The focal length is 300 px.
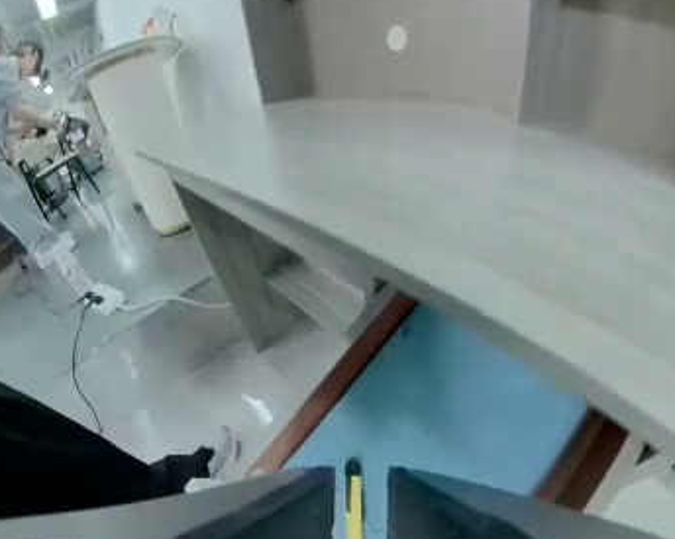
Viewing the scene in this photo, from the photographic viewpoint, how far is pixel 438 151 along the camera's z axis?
0.779ft

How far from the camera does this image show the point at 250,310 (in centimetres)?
90.6

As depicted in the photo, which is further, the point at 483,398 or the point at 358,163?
the point at 358,163

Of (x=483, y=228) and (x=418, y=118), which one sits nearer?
(x=483, y=228)

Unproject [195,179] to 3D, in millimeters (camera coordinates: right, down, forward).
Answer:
(-145, -95, 293)

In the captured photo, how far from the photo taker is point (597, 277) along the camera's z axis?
101 mm

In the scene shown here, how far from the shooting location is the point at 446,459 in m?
0.167

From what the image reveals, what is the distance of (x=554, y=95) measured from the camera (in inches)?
13.55

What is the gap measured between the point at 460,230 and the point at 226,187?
0.183m

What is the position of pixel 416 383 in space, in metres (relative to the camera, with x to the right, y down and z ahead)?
(0.059, 0.083, 0.202)

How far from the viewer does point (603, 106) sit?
0.305 metres

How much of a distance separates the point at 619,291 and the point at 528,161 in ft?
0.510

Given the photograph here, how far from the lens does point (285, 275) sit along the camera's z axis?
88.6 centimetres

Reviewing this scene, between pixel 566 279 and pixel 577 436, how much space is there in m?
0.130

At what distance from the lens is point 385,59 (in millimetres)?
562

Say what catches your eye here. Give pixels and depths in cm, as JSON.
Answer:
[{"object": "drawer", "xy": [467, 398], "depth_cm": 18.3}, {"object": "desk", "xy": [562, 251], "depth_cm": 11.7}]

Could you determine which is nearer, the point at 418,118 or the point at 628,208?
the point at 628,208

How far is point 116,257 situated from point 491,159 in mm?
1461
